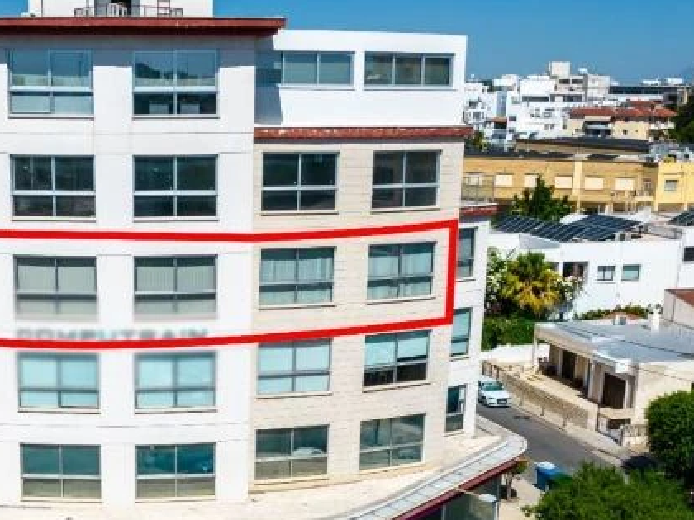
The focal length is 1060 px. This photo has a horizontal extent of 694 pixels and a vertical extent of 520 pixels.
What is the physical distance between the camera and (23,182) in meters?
31.1

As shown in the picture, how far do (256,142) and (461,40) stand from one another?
825 cm

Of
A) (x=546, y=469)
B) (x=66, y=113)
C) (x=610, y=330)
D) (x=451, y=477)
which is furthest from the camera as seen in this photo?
(x=610, y=330)

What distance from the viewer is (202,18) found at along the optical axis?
1208 inches

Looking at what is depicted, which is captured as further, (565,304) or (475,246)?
(565,304)

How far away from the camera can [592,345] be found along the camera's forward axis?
69.8 metres

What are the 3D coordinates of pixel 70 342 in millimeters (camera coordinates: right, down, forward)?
(-8451, 2477, 31579)

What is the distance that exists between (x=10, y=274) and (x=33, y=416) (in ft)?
15.0

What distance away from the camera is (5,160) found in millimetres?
30845

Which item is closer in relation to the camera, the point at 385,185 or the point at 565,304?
the point at 385,185

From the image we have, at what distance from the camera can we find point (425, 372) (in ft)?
121

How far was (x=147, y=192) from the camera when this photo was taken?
31.7 meters

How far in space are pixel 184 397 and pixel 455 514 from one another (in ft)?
38.1

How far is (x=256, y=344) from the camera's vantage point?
33273 millimetres

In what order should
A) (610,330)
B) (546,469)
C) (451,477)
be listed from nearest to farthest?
(451,477) → (546,469) → (610,330)

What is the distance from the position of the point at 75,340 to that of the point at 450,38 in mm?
15560

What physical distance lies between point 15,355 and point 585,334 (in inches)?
1931

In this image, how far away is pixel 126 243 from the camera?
3163 centimetres

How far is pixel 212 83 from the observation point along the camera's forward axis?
31.8m

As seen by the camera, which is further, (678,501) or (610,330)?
(610,330)

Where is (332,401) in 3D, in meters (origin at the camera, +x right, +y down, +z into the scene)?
(-0.47, 4.68, 34.96)

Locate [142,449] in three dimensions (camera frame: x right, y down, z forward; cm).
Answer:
(-644, 600, 3272)

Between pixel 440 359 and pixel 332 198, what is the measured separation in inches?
287
